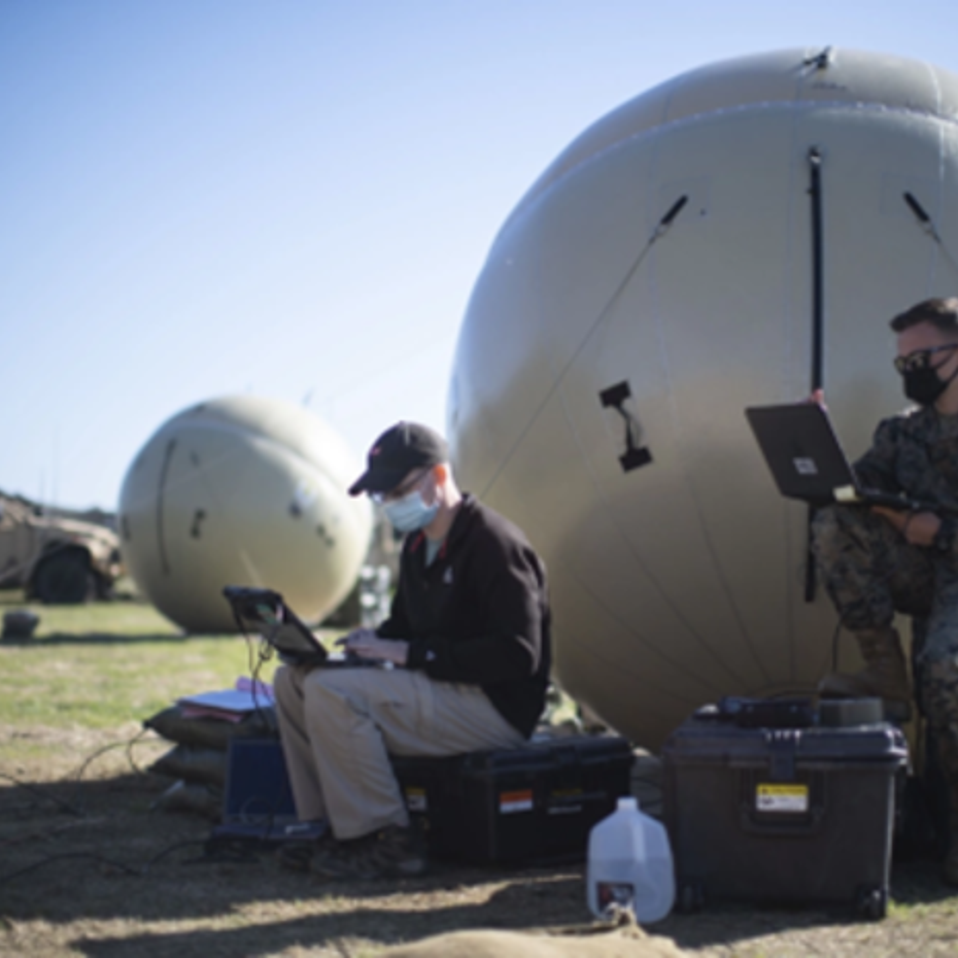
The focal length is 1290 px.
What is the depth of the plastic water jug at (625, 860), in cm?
347.7
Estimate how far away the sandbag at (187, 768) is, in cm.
528.5
